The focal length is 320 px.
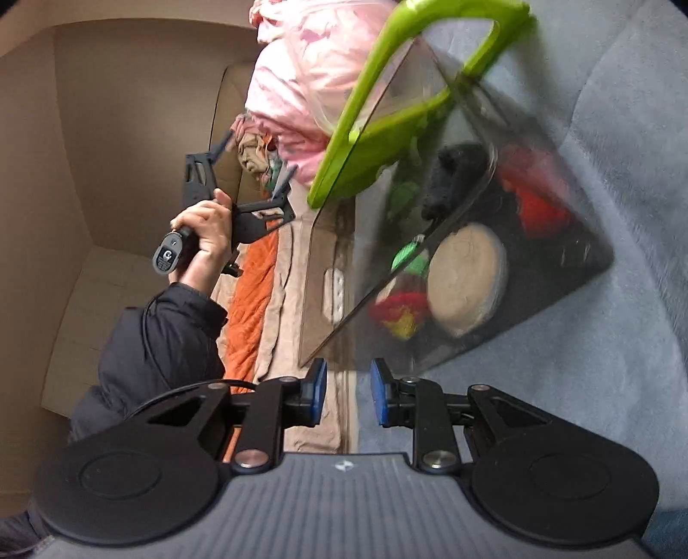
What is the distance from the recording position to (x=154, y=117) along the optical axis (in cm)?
167.9

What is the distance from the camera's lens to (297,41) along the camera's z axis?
0.524 metres

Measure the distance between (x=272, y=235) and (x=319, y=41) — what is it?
0.634 m

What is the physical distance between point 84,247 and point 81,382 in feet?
4.652

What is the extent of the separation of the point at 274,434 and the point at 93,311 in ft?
11.557

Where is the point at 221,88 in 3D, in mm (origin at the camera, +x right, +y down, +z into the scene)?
(-783, -1272, 1568)

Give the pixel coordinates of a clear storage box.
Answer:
(555, 280)

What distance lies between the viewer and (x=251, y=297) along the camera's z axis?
89.2 cm

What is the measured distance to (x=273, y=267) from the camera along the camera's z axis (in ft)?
3.083

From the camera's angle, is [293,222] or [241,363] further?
[293,222]

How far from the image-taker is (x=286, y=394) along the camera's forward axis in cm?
9.6

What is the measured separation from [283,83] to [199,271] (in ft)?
1.518

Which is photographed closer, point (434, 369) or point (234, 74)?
point (434, 369)

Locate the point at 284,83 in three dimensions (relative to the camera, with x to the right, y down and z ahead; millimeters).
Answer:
(-132, -440, 556)

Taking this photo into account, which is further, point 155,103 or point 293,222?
point 155,103

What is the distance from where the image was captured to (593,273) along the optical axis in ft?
0.576

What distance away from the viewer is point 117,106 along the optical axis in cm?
152.1

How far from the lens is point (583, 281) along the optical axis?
183 mm
